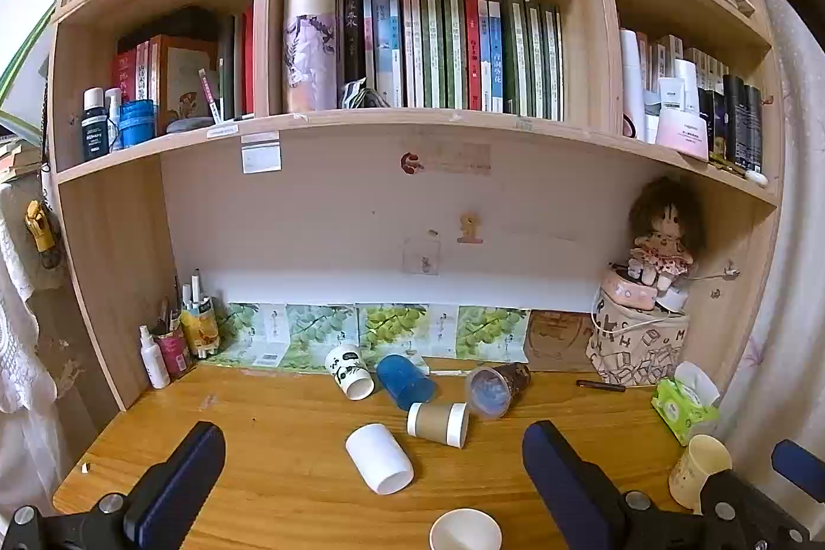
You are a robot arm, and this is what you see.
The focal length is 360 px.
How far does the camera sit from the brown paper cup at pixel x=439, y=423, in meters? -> The depth is 0.504 meters.
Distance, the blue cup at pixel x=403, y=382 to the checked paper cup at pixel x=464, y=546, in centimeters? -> Estimated: 31.6 centimeters.
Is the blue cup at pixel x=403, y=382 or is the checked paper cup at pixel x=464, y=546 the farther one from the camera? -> The blue cup is more distant.
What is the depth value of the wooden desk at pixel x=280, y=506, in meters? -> Maybe 0.429 meters.
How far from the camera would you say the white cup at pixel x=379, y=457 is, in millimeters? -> The white cup at pixel x=379, y=457 sits about 449 millimeters away.
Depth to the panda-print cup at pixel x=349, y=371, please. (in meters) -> About 0.622 meters from the camera.
